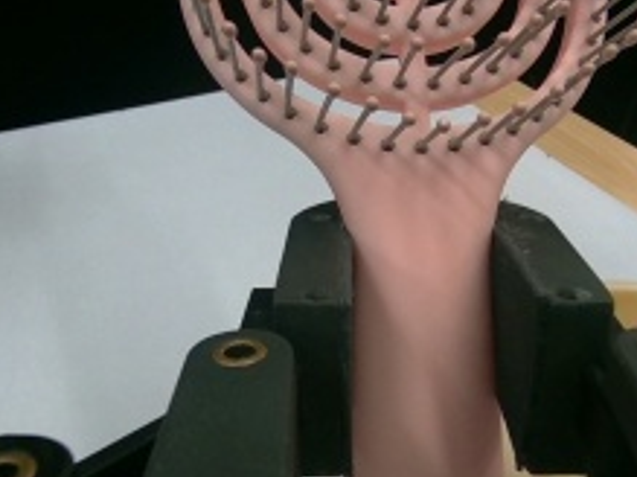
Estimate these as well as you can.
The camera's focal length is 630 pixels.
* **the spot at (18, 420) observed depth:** 10.6 inches
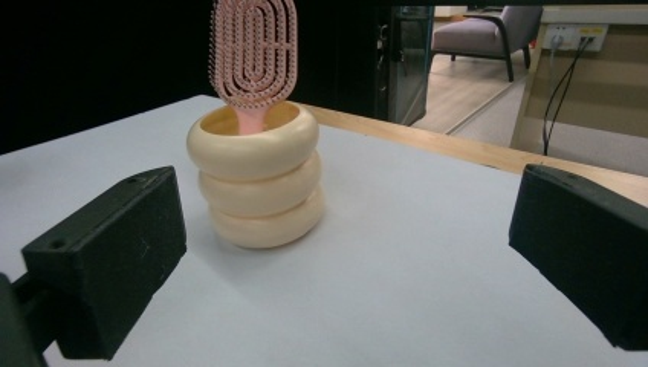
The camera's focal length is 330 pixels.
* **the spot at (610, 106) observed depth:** 45.3 inches
